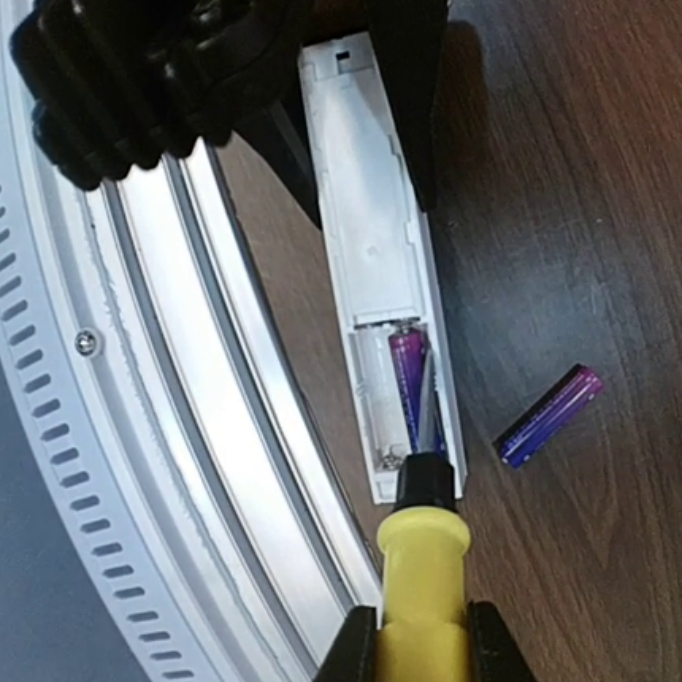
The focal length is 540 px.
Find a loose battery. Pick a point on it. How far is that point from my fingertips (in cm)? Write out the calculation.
Where the fingertips would meet: at (421, 628), depth ≈ 9.2 cm
Loose battery: at (547, 416), depth ≈ 17.9 cm
Ahead = object depth − fingertip depth = 17.9 − 9.2 = 8.7 cm
Right of the fingertips ≈ 4.5 cm
Down from the fingertips ≈ -2.9 cm
Straight-line distance = √(ahead² + right² + down²) = √(8.7² + 4.5² + (-2.9)²) = 10.2 cm
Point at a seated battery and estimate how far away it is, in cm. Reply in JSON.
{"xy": [408, 379], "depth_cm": 15.4}
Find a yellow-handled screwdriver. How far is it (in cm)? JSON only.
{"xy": [421, 582], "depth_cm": 8.8}
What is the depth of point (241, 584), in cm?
19.4
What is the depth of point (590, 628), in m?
0.193
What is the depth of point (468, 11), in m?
0.177
